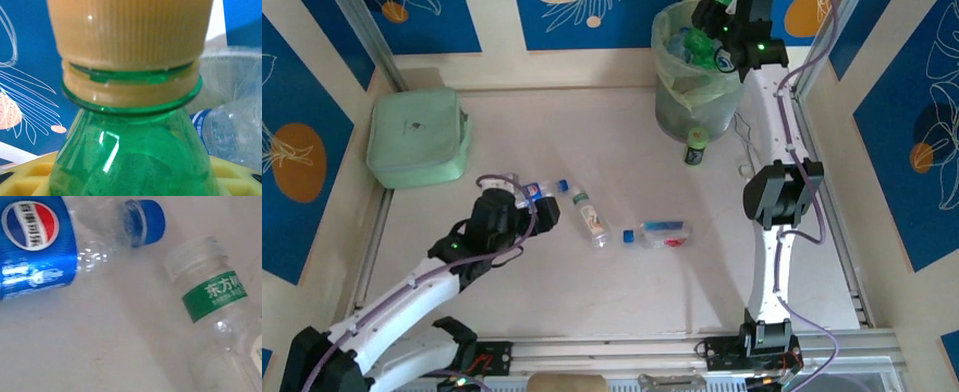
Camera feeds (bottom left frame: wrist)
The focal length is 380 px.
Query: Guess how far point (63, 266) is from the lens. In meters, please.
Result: That's 0.196 m.
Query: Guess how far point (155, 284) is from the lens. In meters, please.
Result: That's 0.266 m.
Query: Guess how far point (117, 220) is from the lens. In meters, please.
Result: That's 0.215 m.
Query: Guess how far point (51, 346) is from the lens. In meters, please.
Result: That's 0.228 m.
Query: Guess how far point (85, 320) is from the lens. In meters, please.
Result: That's 0.241 m.
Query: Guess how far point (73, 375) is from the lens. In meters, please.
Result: That's 0.227 m.
